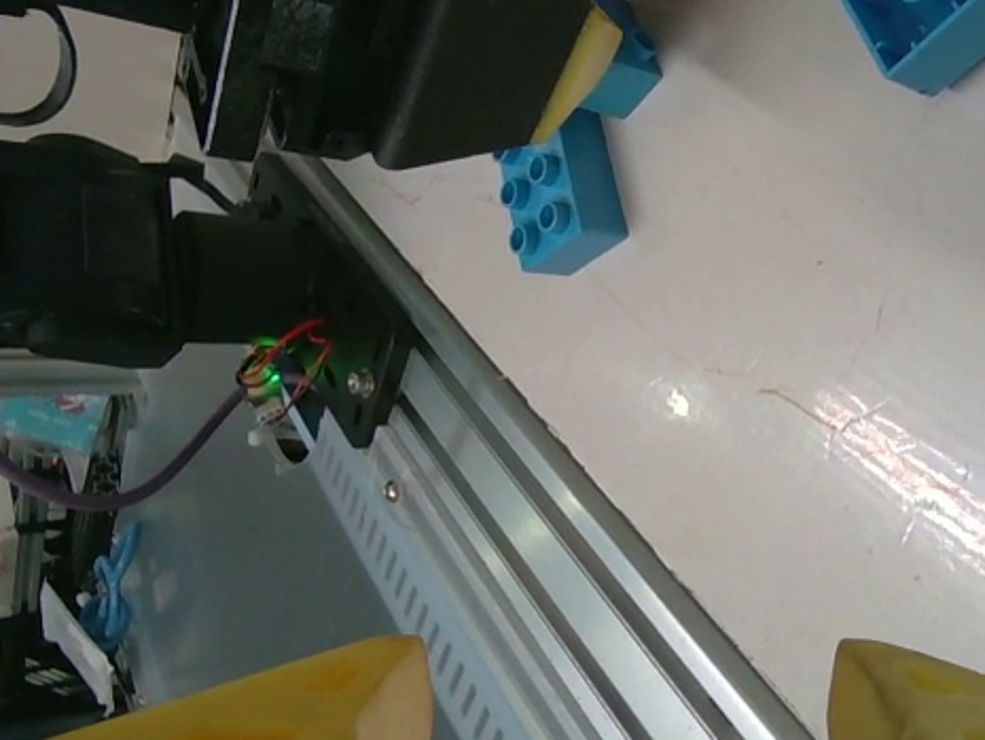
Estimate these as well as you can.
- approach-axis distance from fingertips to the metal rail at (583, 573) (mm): 150
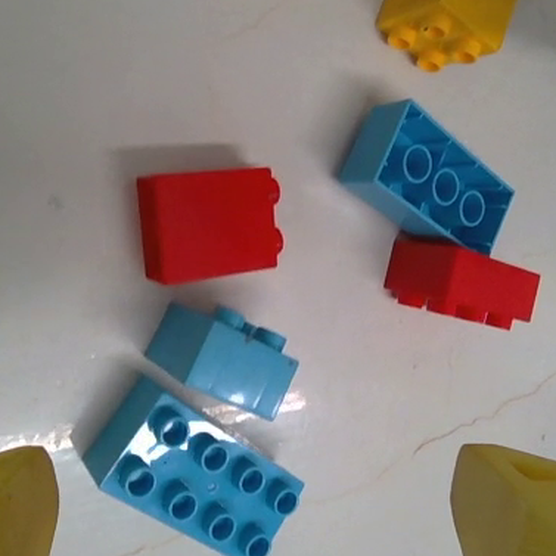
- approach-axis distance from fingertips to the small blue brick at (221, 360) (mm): 61
